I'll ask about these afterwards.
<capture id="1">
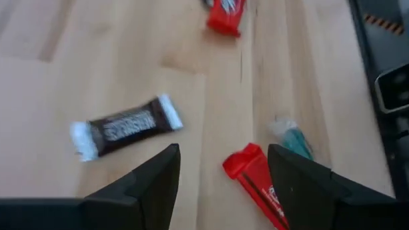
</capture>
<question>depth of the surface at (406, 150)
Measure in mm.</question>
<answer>215 mm</answer>
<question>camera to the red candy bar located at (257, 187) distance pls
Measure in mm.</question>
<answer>168 mm</answer>
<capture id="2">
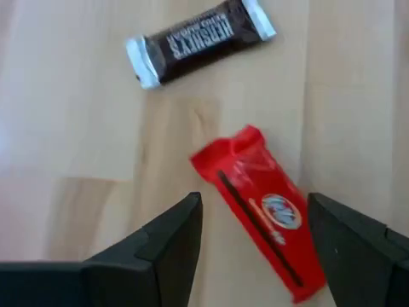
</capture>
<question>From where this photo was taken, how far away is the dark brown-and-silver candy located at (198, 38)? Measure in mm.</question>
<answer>147 mm</answer>
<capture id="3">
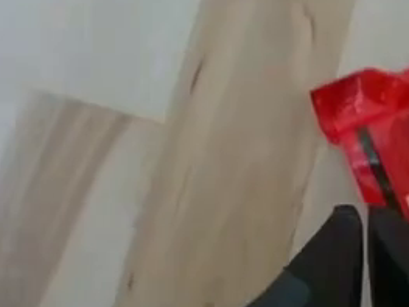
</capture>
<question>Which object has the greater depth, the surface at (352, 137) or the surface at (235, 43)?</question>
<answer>The surface at (235, 43)</answer>
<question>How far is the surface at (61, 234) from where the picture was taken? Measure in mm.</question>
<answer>153 mm</answer>
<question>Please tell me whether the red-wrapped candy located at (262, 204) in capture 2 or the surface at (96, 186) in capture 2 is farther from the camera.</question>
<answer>The surface at (96, 186) in capture 2</answer>
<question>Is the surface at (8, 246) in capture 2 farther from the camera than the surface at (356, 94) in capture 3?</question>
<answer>Yes</answer>
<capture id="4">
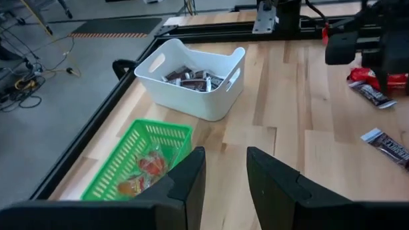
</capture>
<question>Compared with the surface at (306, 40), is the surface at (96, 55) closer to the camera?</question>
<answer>No</answer>
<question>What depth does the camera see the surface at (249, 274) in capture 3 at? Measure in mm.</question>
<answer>137 mm</answer>
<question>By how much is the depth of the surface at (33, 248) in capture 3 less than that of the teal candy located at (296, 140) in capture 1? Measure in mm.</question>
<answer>29 mm</answer>
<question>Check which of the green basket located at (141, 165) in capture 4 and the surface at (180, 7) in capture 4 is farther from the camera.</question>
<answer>The surface at (180, 7) in capture 4</answer>
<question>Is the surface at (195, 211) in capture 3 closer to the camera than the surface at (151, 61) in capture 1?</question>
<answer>Yes</answer>
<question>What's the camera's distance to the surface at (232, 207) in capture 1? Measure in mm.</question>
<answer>169 mm</answer>
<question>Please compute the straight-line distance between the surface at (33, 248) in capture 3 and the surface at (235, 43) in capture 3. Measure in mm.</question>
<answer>80 mm</answer>
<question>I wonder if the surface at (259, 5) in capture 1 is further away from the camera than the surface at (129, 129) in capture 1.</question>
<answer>Yes</answer>
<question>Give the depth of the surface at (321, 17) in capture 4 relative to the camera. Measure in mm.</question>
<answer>527 mm</answer>
